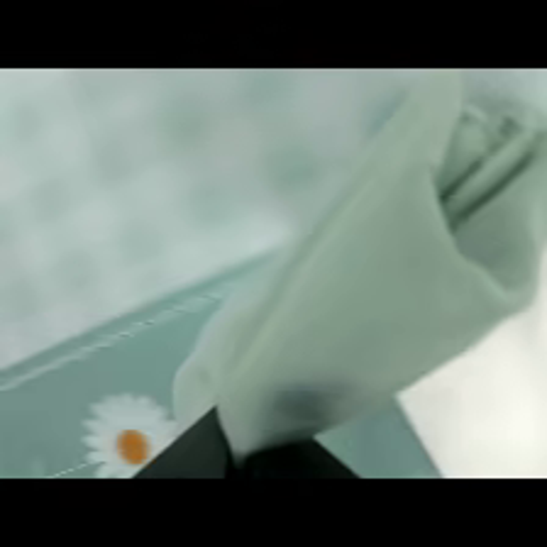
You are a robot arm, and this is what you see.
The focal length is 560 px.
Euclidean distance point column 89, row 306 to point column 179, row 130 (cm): 20.1
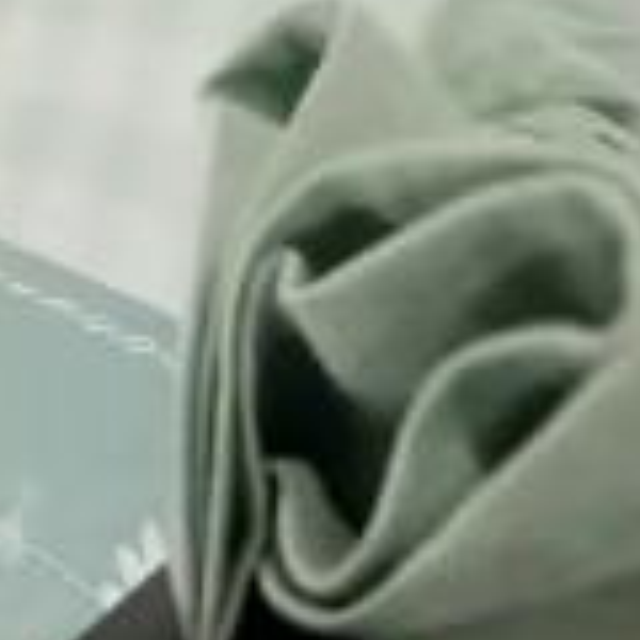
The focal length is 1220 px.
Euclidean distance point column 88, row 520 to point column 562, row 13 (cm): 30.8
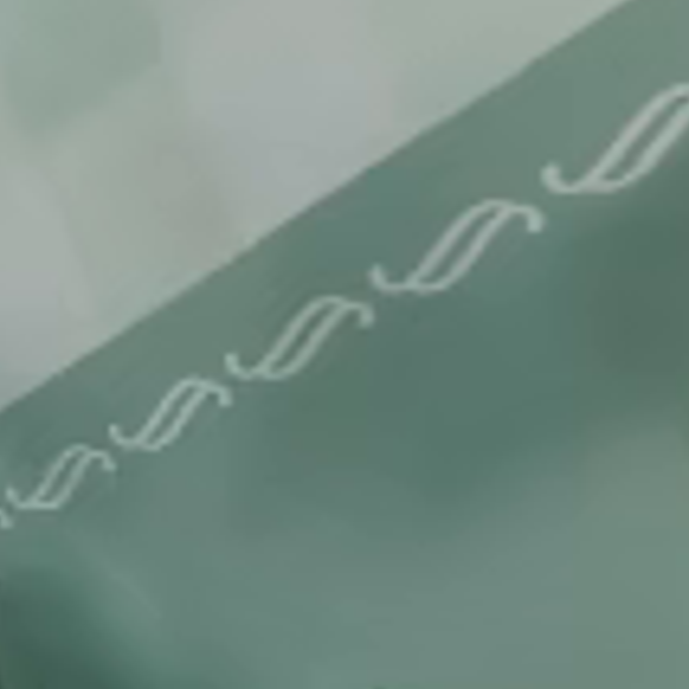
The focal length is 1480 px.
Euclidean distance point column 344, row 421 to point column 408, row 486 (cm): 1.7
